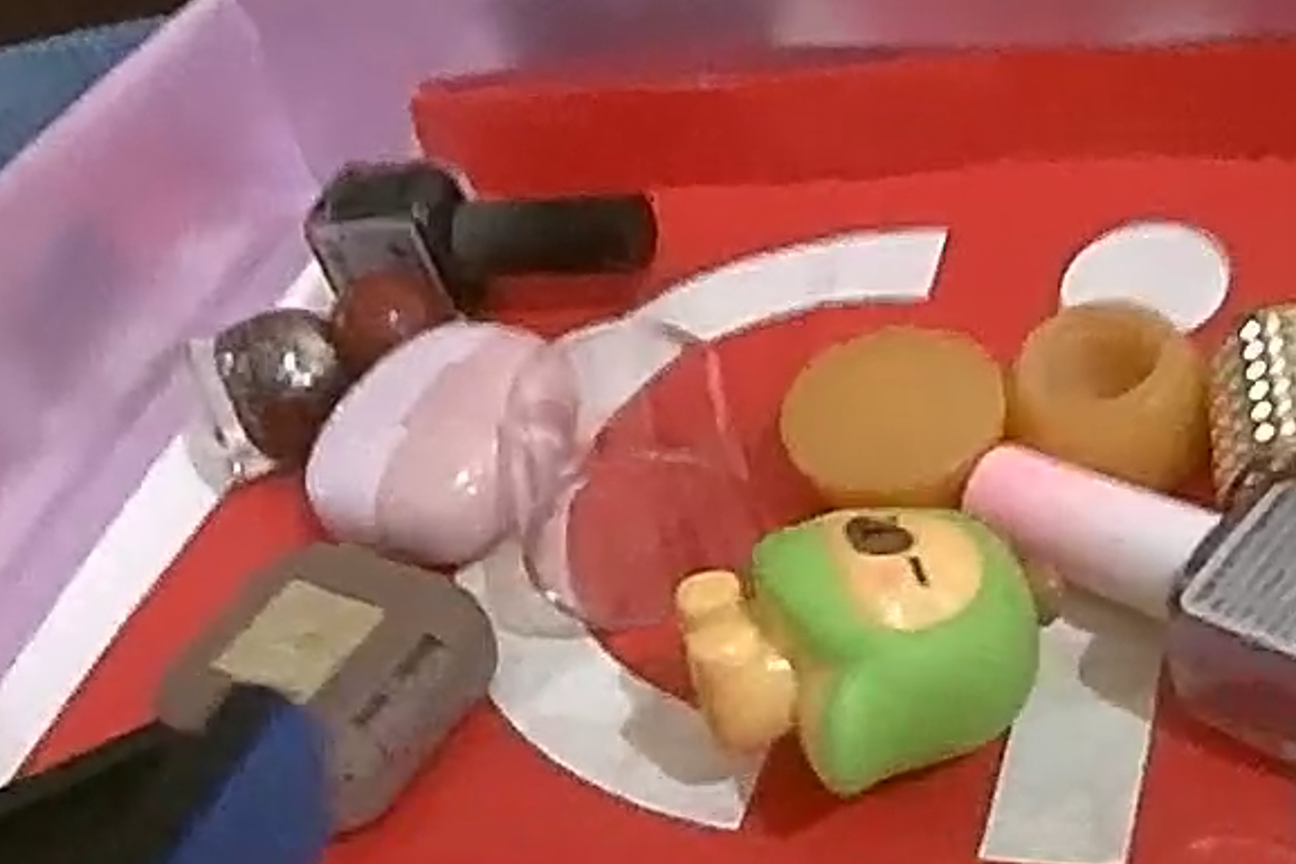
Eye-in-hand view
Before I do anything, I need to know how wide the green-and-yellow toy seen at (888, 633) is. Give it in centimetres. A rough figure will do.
Maybe 5 centimetres.
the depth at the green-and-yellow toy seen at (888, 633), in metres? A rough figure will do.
That's 0.18 metres.
